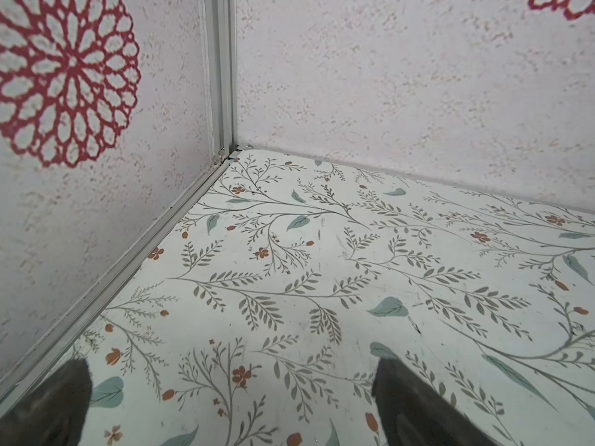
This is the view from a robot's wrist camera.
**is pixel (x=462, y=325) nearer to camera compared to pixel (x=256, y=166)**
yes

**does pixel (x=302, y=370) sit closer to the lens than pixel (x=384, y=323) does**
yes

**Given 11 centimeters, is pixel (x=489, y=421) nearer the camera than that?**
no

